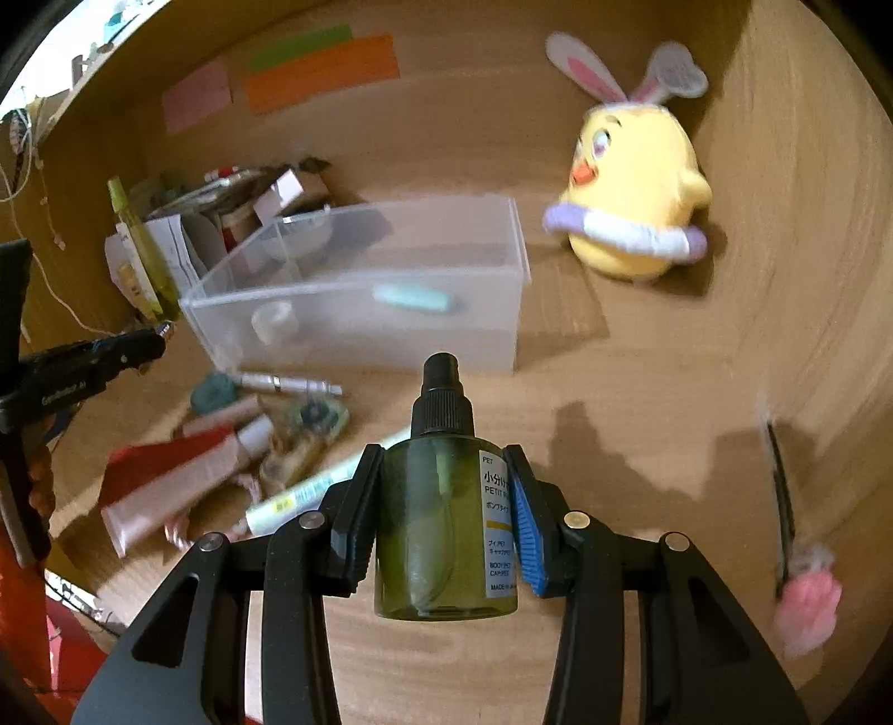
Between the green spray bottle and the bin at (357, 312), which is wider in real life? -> bin
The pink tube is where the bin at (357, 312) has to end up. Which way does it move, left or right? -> left
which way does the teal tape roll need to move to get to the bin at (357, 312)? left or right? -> right
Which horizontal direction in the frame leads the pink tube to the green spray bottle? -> right
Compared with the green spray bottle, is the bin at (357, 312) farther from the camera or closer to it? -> farther
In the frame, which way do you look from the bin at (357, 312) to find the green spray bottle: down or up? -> down
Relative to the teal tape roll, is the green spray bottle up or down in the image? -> down
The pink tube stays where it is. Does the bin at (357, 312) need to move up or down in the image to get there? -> down
